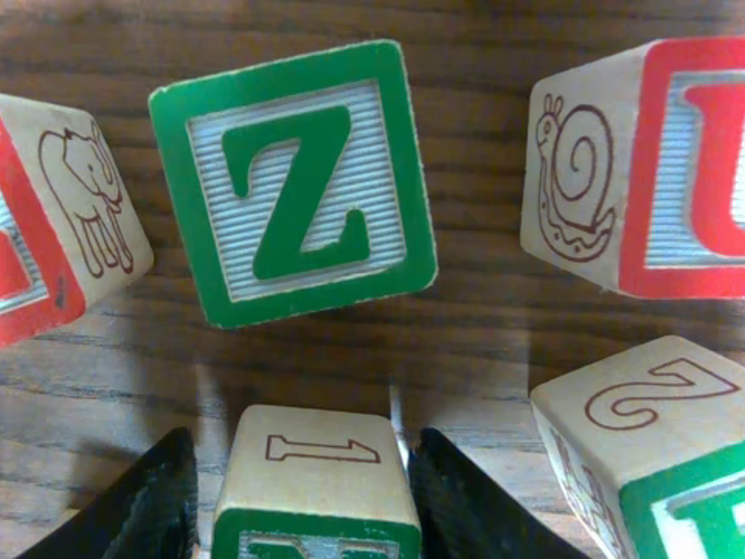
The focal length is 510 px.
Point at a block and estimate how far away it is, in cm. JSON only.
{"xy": [289, 146], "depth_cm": 5.9}
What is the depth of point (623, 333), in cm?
9.4
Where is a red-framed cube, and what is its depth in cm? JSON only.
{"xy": [658, 199], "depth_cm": 5.9}
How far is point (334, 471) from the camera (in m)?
0.079
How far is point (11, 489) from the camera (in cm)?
10.5
